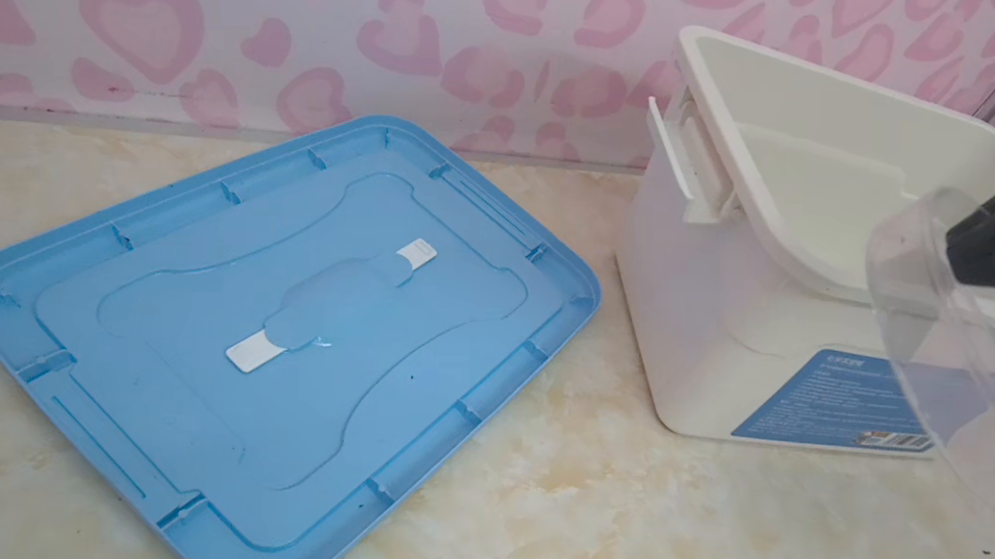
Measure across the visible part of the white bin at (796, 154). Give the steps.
True size: about 28.0 cm
Edge pixels: (738, 439), (860, 81)
Size in pixels = sqrt((860 - 738)^2 + (439 - 81)^2) = 378 px
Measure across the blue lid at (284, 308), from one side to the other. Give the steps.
True size: about 24.8 cm
Edge pixels: (168, 185), (436, 467)
Size in pixels = sqrt((436 - 168)^2 + (467 - 185)^2) = 389 px
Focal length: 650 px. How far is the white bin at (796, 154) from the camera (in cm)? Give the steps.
Distance = focal length * true size / size in pixels = 650 * 28.0 / 378 = 48.1 cm
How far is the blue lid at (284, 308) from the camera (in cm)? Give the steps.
Distance = focal length * true size / size in pixels = 650 * 24.8 / 389 = 41.4 cm
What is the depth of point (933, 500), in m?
0.506
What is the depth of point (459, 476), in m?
0.380
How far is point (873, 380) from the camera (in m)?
0.407
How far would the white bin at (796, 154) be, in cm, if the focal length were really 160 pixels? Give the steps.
Distance = focal length * true size / size in pixels = 160 * 28.0 / 378 = 11.9 cm
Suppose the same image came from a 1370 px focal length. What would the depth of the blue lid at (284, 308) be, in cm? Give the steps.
Distance = focal length * true size / size in pixels = 1370 * 24.8 / 389 = 87.3 cm
